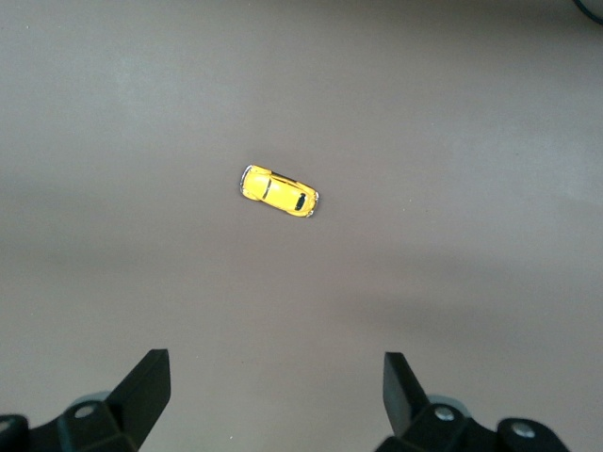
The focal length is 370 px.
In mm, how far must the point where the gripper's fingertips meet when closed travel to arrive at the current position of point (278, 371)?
460

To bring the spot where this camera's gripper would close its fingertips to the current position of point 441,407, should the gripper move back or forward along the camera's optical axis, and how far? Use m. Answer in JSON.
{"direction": "back", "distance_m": 0.056}

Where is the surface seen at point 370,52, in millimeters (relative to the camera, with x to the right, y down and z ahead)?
(92, -240, 497)

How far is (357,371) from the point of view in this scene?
23.04 inches

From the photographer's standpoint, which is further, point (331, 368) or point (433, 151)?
point (331, 368)

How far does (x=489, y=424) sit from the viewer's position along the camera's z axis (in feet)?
1.946

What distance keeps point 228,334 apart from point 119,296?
0.595 ft

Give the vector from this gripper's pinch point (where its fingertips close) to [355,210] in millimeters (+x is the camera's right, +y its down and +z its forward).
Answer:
(87, -85, 375)

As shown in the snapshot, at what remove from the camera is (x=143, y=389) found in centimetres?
12.6

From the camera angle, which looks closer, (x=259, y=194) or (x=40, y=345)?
(x=259, y=194)

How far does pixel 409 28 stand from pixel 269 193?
0.293 meters

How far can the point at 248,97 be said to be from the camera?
1.675ft

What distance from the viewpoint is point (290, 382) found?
1.941ft

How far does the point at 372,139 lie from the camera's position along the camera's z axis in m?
0.519

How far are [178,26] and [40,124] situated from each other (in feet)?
0.803

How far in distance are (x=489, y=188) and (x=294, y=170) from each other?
11.22 inches

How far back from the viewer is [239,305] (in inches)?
22.38

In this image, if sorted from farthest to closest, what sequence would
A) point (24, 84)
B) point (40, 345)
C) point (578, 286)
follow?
point (40, 345), point (578, 286), point (24, 84)

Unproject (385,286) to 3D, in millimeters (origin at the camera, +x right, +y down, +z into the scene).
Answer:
(125, 91, 558)

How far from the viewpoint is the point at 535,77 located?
499 millimetres

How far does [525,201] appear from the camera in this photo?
0.529m

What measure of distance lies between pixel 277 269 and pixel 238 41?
328mm

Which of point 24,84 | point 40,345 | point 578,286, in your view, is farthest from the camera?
point 40,345

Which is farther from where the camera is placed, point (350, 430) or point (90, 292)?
point (350, 430)

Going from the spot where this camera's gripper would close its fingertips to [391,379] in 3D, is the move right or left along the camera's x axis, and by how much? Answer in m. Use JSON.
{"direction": "right", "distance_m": 0.043}

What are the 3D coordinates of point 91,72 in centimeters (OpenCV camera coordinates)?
(-29.7, -21.8, 50.6)

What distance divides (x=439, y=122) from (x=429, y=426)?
48.6 centimetres
